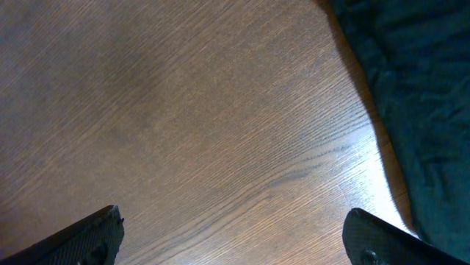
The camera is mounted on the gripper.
Report the depth value at the dark garment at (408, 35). (Unit: cm) Leave out the unit.
Answer:
20.0
Give the lateral move that would center the gripper on the dark garment. (Unit: cm)
Answer:
14.8 to the right
Up or down, in the image from the gripper's camera, to point the fingers at the dark garment?
Answer:
up
